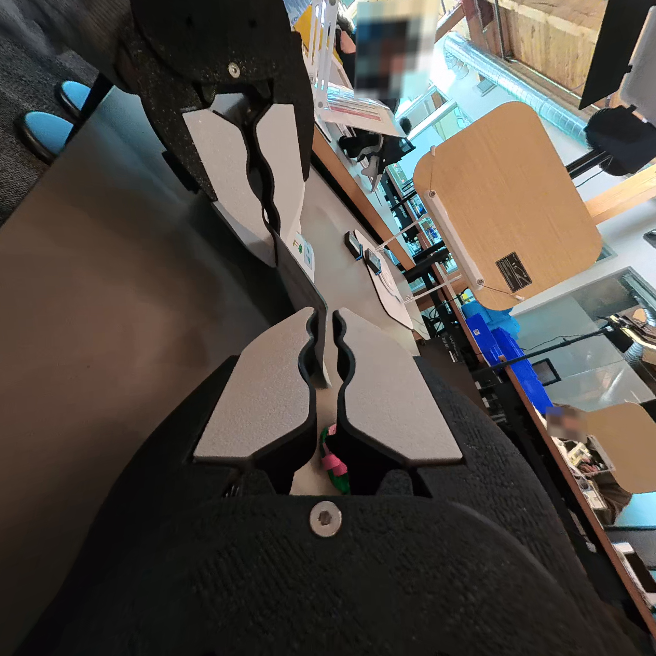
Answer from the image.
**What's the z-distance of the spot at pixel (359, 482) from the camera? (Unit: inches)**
7.8 in

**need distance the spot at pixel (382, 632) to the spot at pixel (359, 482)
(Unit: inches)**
6.8 in

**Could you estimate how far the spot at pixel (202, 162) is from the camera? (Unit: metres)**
0.146 m

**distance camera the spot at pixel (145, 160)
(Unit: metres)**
0.196 m

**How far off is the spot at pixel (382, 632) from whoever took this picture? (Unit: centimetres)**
3.8 cm

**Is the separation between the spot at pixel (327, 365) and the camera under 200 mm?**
Nope

